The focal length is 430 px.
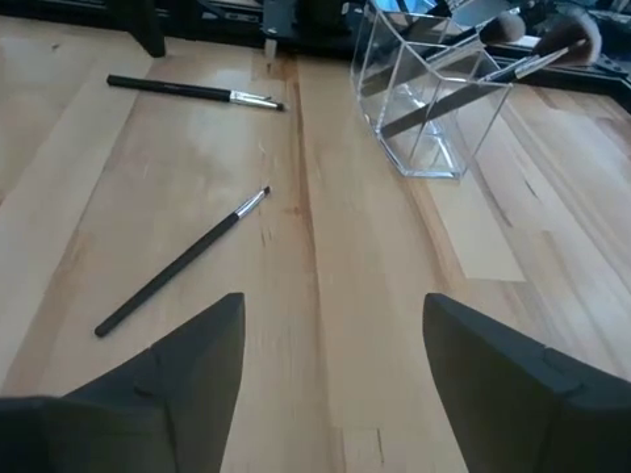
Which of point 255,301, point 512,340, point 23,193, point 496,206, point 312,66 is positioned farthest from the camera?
point 312,66

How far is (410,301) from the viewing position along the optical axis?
24.1 centimetres

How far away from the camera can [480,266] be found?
0.271 metres

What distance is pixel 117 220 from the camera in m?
0.244

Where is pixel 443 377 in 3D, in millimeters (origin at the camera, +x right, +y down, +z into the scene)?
(28, 31, 94)

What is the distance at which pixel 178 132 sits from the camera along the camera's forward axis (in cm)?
31.7

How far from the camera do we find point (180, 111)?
338mm

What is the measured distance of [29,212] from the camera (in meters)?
0.236

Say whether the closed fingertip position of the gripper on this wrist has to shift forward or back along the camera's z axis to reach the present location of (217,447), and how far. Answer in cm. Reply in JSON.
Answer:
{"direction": "back", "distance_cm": 2.8}

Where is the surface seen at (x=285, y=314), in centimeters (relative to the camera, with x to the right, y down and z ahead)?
(-1.6, 4.0, 22.0)

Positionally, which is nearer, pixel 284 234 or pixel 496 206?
pixel 284 234

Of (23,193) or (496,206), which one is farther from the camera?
(496,206)

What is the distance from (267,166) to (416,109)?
118 mm

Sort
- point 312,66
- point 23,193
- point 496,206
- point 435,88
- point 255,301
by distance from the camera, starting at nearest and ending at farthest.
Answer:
1. point 255,301
2. point 23,193
3. point 435,88
4. point 496,206
5. point 312,66

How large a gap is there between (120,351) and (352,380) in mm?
108

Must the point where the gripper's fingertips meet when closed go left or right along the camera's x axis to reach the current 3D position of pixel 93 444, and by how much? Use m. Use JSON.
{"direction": "left", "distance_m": 0.027}

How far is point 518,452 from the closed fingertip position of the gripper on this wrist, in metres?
0.051

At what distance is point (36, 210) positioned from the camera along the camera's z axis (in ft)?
0.780

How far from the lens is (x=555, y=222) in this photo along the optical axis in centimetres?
31.9

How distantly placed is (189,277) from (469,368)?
17.2 cm

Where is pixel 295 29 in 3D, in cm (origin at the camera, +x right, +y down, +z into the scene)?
(-2.1, -21.4, 43.9)

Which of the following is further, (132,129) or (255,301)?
(132,129)

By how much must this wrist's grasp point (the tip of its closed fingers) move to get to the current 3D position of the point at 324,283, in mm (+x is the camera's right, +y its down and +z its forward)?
(-1, 7, 129)

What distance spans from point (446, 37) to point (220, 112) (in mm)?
199

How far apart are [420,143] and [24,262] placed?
29.8cm

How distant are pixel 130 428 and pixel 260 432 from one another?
0.144 m

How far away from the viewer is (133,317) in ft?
0.664
